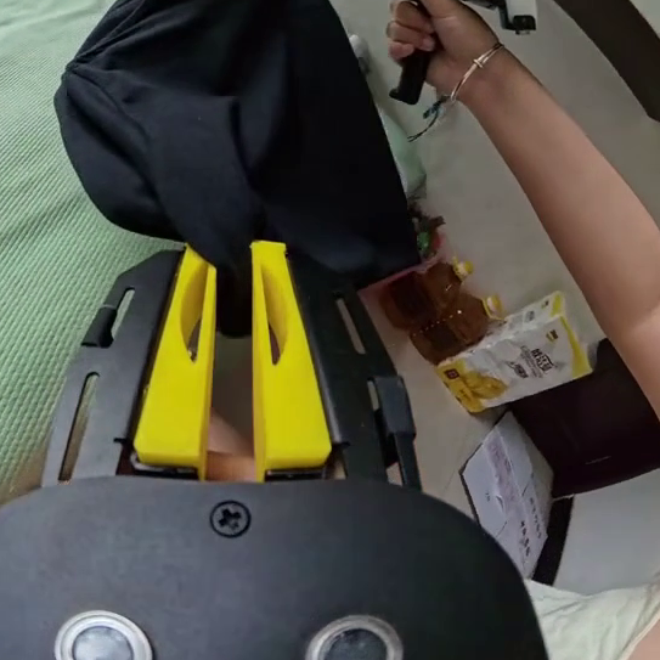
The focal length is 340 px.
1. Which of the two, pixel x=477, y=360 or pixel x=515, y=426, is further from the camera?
pixel x=515, y=426
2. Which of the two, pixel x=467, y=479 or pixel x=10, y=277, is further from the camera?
pixel x=467, y=479
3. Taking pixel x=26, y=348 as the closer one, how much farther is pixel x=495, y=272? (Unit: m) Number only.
1.11
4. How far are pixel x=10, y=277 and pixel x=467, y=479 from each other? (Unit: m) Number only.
1.74
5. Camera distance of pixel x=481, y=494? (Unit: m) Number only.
1.51
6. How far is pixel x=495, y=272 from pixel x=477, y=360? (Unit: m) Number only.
0.37
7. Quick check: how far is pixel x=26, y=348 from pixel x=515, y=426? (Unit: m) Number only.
2.28
